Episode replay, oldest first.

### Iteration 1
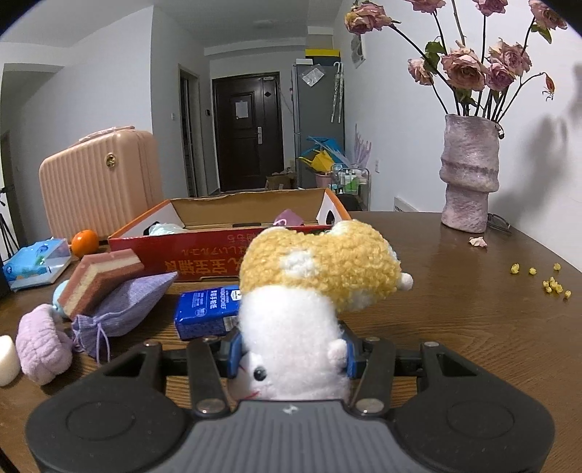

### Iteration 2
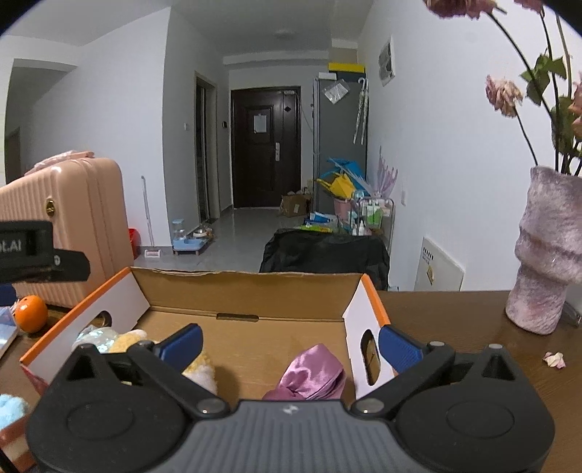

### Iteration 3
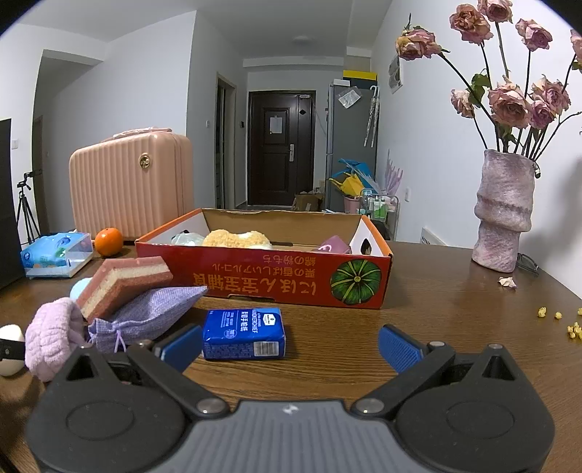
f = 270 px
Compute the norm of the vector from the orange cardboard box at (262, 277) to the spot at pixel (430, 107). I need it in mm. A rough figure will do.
1480 mm
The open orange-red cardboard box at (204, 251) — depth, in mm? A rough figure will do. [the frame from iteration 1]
318 mm
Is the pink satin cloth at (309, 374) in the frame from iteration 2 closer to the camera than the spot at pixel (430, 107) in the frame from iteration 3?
yes
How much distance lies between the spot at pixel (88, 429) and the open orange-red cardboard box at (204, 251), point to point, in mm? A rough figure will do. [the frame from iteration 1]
292 mm
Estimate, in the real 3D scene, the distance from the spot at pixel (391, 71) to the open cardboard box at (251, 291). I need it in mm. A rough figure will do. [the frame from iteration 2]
1919 mm
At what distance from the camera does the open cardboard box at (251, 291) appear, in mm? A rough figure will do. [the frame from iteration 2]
338 mm
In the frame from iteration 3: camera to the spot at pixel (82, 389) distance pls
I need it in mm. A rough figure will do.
49 mm
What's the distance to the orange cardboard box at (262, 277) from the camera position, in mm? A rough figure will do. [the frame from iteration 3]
314 mm
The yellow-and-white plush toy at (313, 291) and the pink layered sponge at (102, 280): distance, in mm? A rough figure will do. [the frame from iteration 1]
204 mm
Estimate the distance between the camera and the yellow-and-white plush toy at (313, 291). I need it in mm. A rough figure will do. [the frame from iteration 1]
127 mm
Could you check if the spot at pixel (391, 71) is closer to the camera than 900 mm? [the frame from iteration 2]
no
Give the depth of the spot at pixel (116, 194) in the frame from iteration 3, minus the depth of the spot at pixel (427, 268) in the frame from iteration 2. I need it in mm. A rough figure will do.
-686 mm
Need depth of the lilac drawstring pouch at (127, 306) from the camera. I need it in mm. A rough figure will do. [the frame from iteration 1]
226 mm
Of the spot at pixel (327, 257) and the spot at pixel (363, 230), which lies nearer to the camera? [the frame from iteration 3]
the spot at pixel (327, 257)
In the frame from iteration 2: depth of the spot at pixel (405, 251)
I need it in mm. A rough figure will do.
1534 mm
